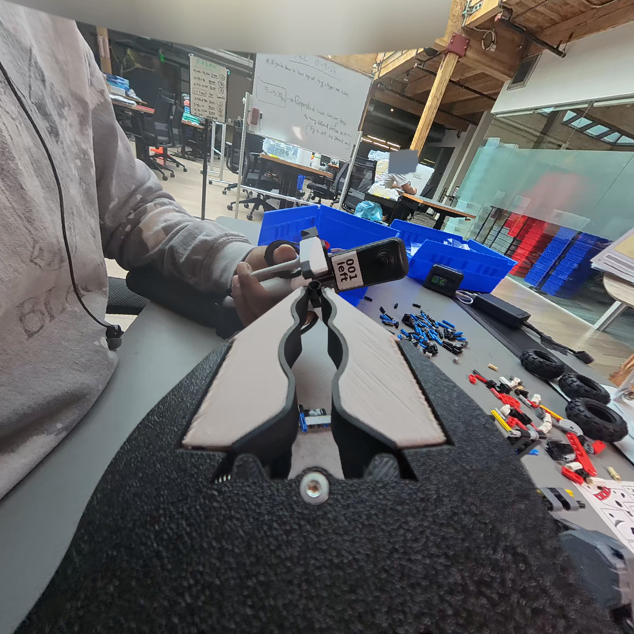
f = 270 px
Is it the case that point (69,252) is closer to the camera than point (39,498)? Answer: Nope.
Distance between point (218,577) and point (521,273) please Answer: 5.698 meters.
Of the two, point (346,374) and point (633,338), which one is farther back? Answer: Point (633,338).
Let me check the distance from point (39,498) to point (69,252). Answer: 0.167 meters.
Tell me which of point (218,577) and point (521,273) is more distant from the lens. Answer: Point (521,273).
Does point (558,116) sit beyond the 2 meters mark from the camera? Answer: Yep.
